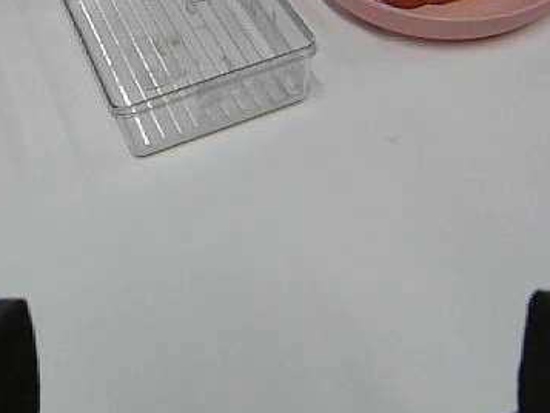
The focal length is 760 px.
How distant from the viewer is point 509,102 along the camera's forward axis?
0.494 meters

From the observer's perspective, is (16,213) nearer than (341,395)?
No

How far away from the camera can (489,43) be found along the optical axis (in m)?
0.528

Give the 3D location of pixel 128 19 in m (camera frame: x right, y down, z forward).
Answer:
(-0.108, -0.139, 0.555)

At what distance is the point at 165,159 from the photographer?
0.473m

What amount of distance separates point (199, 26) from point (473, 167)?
223 millimetres

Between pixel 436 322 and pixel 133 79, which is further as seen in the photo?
pixel 133 79

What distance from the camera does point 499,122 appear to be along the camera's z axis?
19.04 inches

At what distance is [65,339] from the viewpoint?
0.402 meters

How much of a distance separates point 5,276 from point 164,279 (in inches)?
3.47

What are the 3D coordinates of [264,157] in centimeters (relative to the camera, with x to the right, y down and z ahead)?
(-0.7, -3.0, 47.2)

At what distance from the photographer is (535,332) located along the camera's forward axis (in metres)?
0.116

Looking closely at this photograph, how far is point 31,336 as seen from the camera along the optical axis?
0.121 meters

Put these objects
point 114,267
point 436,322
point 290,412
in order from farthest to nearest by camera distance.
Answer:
point 114,267
point 436,322
point 290,412

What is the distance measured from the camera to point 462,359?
389mm

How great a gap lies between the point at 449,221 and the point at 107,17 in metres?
0.294

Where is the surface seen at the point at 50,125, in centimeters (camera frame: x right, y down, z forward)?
(-14.6, -5.3, 49.3)

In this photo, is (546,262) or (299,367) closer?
(299,367)

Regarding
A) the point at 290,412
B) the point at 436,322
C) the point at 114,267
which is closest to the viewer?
the point at 290,412

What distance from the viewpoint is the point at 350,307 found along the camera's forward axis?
0.408 m

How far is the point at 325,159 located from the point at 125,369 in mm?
172

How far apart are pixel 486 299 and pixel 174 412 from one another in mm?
170
